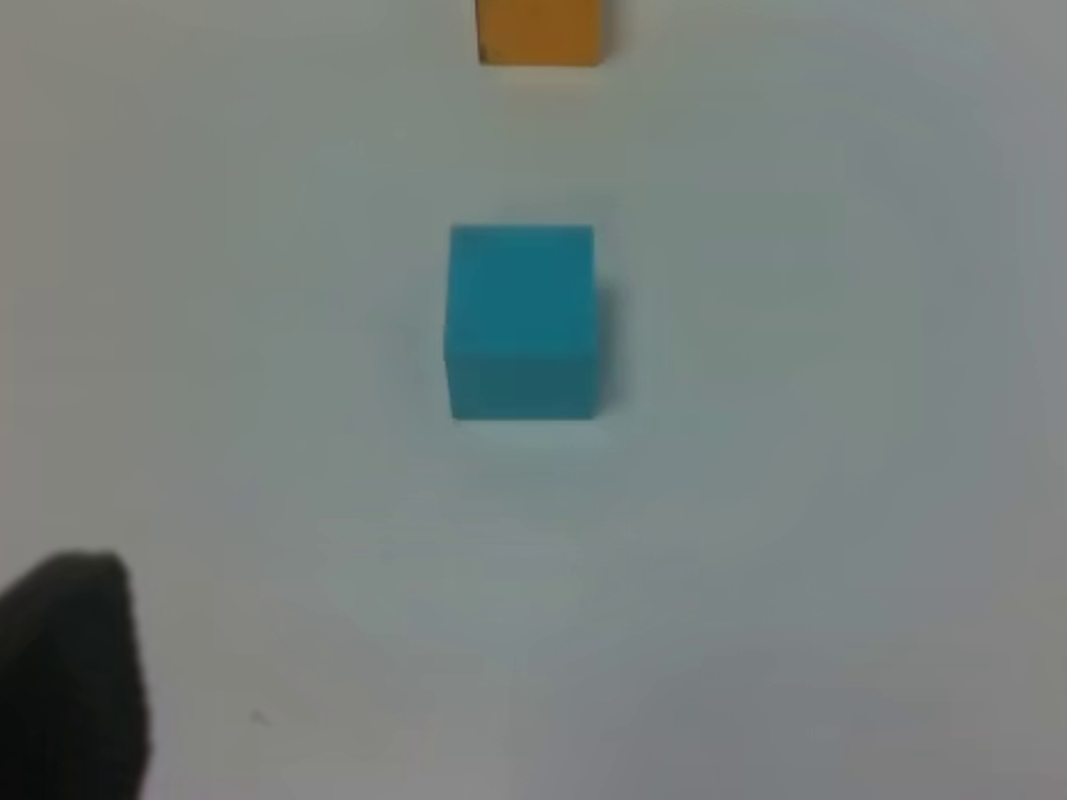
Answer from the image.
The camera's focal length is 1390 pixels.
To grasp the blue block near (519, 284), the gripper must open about 41 millimetres.
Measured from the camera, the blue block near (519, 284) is 381 millimetres away.
